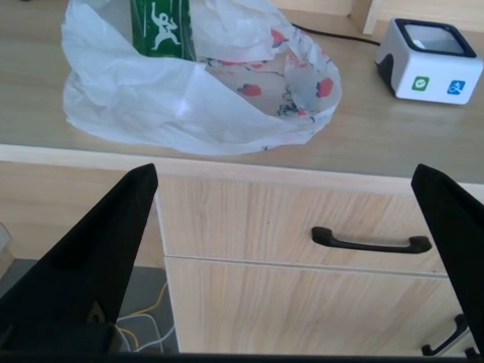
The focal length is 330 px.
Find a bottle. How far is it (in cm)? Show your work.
Pixel: (160, 18)
Opposite edges: (132, 30), (191, 30)
Size in pixels = 191 - 132 = 59 px
Physical size ≈ 5.8 cm
Distance from the camera = focal length · physical size / size in pixels = 330 · 5.8 / 59 = 32.4 cm
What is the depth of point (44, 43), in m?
0.424
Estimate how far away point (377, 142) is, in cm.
33.3
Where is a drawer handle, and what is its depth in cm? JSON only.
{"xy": [418, 246], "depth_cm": 34.7}
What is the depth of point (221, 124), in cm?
23.8
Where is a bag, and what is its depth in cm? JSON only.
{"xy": [201, 120], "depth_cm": 23.7}
